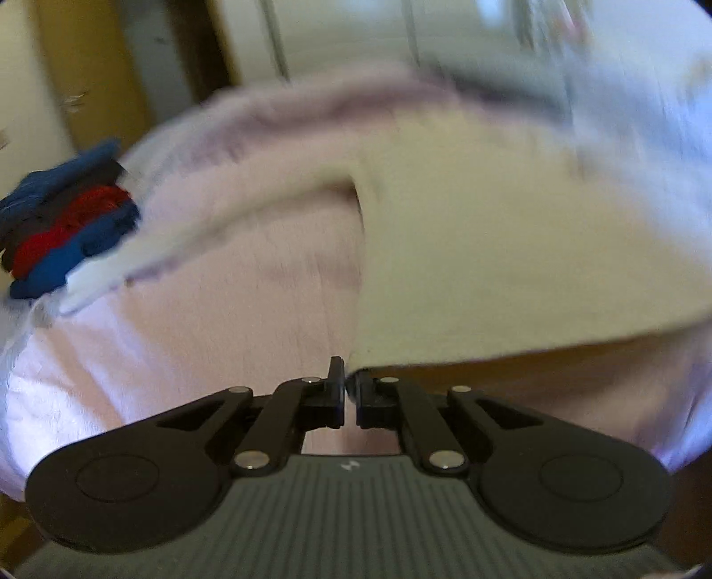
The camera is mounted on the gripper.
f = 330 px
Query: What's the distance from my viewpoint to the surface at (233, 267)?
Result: ~33.7 cm.
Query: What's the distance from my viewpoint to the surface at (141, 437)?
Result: ~6.1 cm.
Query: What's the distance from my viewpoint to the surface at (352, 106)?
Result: ~67.7 cm.
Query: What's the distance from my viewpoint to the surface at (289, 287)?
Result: ~29.7 cm.
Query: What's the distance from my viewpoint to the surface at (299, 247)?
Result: ~34.1 cm.
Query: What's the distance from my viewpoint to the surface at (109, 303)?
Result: ~33.2 cm.
